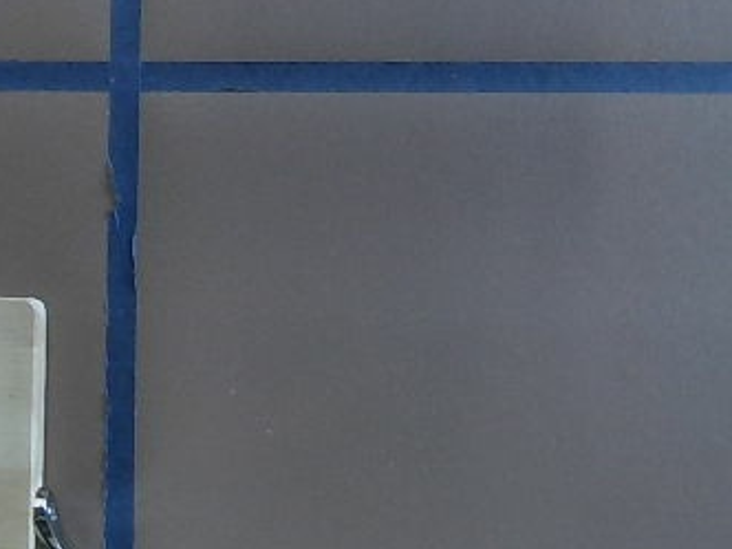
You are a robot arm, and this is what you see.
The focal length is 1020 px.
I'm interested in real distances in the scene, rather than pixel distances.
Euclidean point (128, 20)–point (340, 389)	0.143 m.
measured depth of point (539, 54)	0.353 m.
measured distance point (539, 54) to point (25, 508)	0.227 m.
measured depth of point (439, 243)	0.348 m.
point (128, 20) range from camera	0.340 m.
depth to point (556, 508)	0.349 m.
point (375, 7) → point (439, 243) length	0.082 m.
